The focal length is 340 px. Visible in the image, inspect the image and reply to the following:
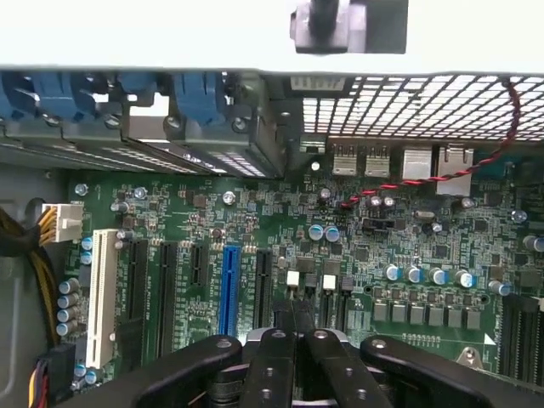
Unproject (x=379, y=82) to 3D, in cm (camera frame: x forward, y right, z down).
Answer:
(9.6, 3.1, -3.6)

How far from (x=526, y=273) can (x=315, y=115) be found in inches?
6.16

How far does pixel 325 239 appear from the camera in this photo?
0.673ft

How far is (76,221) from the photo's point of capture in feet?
0.697

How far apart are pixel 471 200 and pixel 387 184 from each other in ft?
0.165

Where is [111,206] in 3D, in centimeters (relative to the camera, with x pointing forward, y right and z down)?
(20.9, -10.0, -0.1)

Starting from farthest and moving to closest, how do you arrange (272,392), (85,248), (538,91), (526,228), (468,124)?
(85,248)
(526,228)
(468,124)
(538,91)
(272,392)

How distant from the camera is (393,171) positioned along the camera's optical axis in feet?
0.625

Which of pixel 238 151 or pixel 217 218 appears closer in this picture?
pixel 238 151

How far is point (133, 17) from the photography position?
58mm

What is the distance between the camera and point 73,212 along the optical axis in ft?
0.695

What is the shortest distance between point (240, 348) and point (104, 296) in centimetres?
14.4

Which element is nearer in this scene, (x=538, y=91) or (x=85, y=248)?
(x=538, y=91)

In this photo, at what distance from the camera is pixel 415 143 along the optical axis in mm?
168

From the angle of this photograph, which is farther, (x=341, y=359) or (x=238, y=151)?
(x=238, y=151)

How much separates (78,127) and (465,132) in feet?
0.503

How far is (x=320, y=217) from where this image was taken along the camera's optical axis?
20.6cm

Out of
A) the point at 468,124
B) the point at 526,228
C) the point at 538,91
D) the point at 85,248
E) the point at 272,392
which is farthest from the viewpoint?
the point at 85,248

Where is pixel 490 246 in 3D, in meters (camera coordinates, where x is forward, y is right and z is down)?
(0.195, 0.129, 0.022)

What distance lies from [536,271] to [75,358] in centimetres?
29.0

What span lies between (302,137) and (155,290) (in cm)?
13.5

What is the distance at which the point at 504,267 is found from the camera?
0.633 feet

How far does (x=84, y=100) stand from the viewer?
0.095 meters
